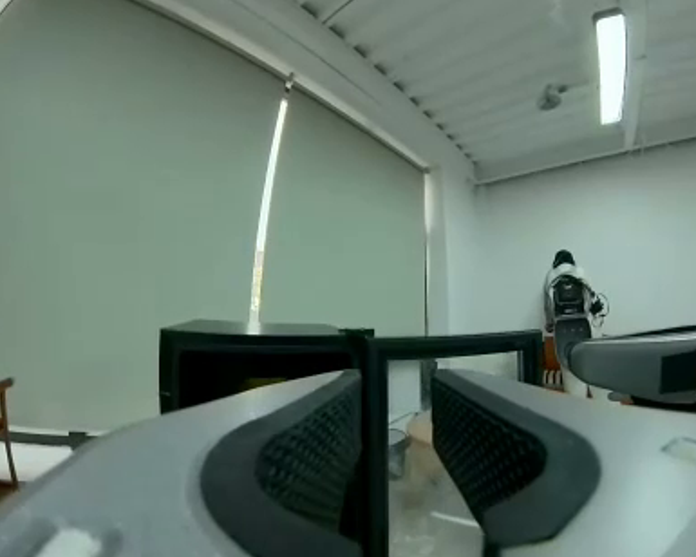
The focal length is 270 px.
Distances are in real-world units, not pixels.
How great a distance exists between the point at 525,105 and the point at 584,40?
0.835 meters

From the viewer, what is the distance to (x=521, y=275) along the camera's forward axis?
9.033 feet

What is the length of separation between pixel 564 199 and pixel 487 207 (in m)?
0.959

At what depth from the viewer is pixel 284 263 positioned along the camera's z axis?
158.8cm

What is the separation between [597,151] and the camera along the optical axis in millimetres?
2021

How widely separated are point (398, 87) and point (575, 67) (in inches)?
58.96

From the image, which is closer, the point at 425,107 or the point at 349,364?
the point at 349,364

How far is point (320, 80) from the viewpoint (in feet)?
5.193

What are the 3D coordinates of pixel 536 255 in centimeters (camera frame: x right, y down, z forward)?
(212.8, -21.3, 265.0)

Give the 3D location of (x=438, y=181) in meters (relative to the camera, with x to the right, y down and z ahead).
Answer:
(0.931, -1.006, 2.607)

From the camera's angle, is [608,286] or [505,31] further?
[608,286]

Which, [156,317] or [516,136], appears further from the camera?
[516,136]

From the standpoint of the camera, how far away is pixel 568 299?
78.76 inches

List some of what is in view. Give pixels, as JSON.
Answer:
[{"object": "fridge", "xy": [261, 353]}]

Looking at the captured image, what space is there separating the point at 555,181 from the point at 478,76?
1717mm

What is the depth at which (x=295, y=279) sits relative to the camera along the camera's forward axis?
1637mm

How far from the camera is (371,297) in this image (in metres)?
2.083

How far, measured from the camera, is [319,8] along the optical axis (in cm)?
126.1
